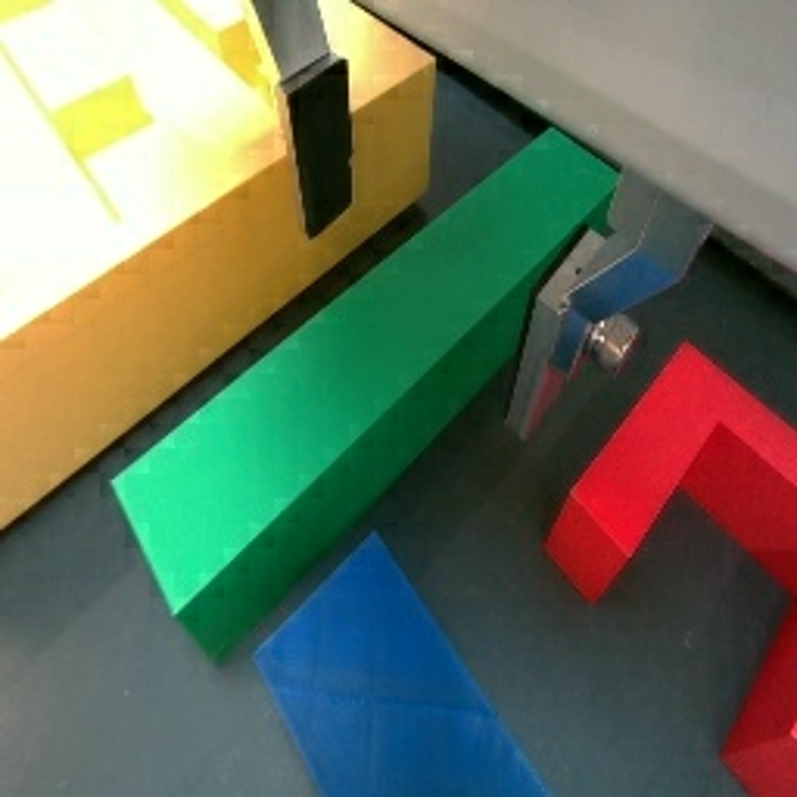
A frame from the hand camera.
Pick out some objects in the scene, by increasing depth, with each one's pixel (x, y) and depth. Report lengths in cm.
blue block: [372, 692]; 10.8 cm
green rectangular block: [244, 496]; 13.0 cm
yellow box: [126, 272]; 14.9 cm
red angular block: [695, 431]; 14.9 cm

